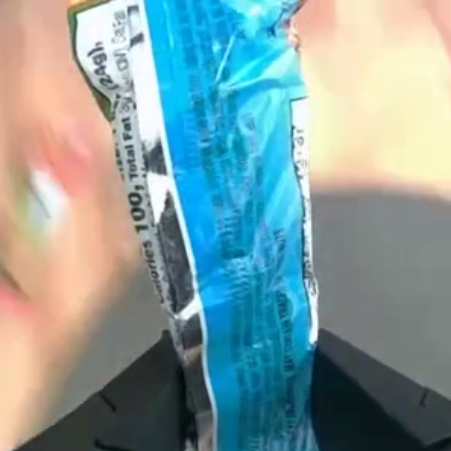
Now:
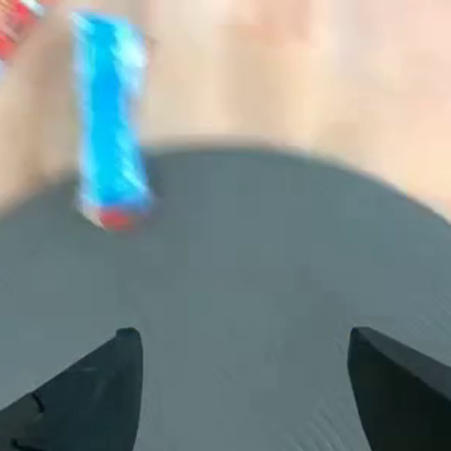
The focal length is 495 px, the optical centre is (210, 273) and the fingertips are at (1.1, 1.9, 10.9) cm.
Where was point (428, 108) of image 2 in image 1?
[412, 122]
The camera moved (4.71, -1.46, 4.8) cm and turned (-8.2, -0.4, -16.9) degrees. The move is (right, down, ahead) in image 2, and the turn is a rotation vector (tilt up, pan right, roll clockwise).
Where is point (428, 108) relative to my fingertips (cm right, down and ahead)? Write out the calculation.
Same point in image 1: (412, 122)
Lens distortion: small
Without the rotation = (412, 122) rotated by (8.2, 0.4, 16.9) degrees = (473, 112)
Disparity in x = 473 - 428 = 45 px
Pixels from centre = 473 - 210 = 263 px
Depth = (focal length · move right - pixels from centre · move ahead) / disparity = (495 · 4.71 - 263 · 4.8) / 45 = (2331.45 - 1262.4) / 45 = 1069.05 / 45 = 23.8 cm
Right of the camera = (x - centre x) · depth / focal length = (428 - 210) · 23.8 / 495 = 10.5 cm
Down from the camera = (y - centre y) · depth / focal length = (108 - 273) · 23.8 / 495 = -7.9 cm
From the fingertips = (right, down, depth) - fingertips = (10.5, -7.9, 23.8) - (1.1, 1.9, 10.9) = (9.4, -9.8, 12.9) cm
Between the fingers? no
